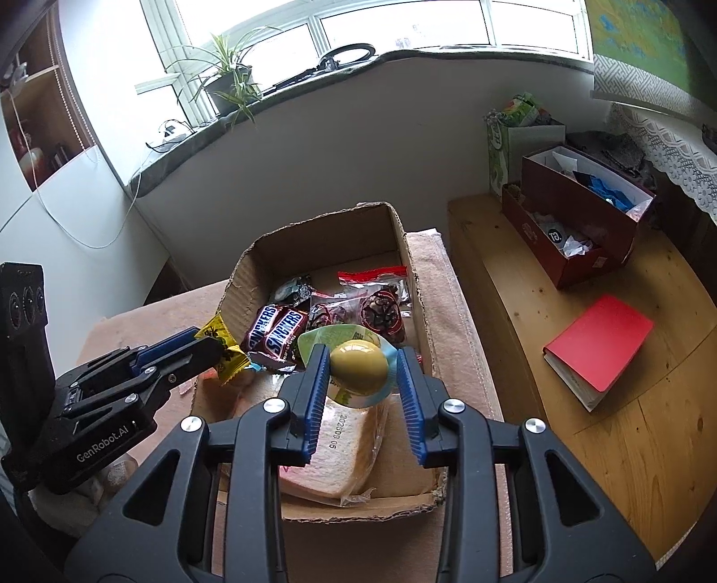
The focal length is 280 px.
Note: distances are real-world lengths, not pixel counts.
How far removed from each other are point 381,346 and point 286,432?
7.0 cm

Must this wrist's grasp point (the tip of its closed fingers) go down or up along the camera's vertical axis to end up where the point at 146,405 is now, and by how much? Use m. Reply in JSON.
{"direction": "down", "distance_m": 0.018}

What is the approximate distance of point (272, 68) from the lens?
1014 mm

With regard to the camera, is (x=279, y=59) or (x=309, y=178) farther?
(x=279, y=59)

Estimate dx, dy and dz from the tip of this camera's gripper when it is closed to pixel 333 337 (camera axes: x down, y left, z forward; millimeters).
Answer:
(-9, 15, 9)

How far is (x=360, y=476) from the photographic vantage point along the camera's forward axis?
133mm

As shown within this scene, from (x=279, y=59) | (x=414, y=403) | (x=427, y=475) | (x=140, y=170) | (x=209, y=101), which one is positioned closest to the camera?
(x=414, y=403)

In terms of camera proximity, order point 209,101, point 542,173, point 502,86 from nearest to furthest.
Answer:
point 542,173 < point 502,86 < point 209,101

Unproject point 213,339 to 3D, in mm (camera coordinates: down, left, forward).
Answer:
(34, 89, 149)

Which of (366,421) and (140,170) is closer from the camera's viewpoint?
(366,421)

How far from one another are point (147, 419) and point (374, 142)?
0.711 m

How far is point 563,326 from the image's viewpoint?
1.371 feet

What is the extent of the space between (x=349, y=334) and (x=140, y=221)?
96.7 cm

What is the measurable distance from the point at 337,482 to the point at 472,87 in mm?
790

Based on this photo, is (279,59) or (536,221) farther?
(279,59)

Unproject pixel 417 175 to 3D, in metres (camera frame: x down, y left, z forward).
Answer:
(-0.301, -0.161, 0.717)

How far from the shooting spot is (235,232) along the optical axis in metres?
0.797

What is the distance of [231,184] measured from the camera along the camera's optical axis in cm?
68.4

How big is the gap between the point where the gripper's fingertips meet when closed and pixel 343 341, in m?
0.013

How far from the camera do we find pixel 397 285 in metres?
0.218

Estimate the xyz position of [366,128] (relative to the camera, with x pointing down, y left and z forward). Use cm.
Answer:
(-38.7, -1.7, 61.3)

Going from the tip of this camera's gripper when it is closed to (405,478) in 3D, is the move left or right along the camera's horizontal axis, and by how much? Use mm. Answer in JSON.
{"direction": "right", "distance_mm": 29}

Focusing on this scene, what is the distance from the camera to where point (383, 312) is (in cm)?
20.4

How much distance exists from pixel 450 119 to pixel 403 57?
204 mm

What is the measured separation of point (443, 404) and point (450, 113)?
725 mm

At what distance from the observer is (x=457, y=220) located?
71.8 cm

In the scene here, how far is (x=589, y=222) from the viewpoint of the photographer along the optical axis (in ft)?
1.334
